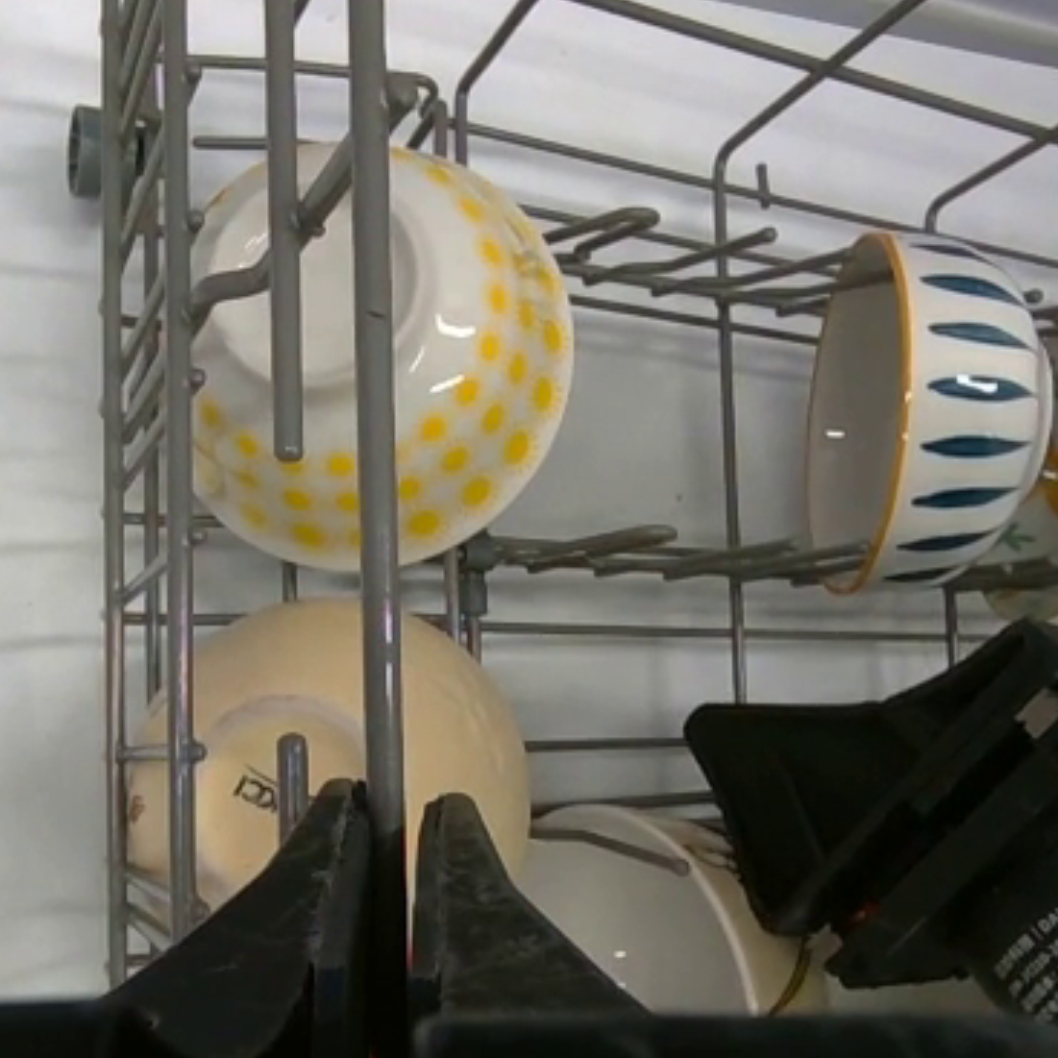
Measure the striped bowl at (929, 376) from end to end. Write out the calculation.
Actual span ≈ 9.8 cm
Edge pixels: (928, 237), (928, 583)
Apparent span = 583 - 237 = 346 px
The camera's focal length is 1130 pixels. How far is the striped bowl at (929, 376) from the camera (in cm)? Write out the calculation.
Depth = focal length × actual span / apparent span = 1130 × 9.8 / 346 = 32.0 cm
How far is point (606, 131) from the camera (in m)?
0.442
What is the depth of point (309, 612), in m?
0.284
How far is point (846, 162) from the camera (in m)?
0.484
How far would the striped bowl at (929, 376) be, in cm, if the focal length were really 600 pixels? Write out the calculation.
Depth = focal length × actual span / apparent span = 600 × 9.8 / 346 = 17.0 cm
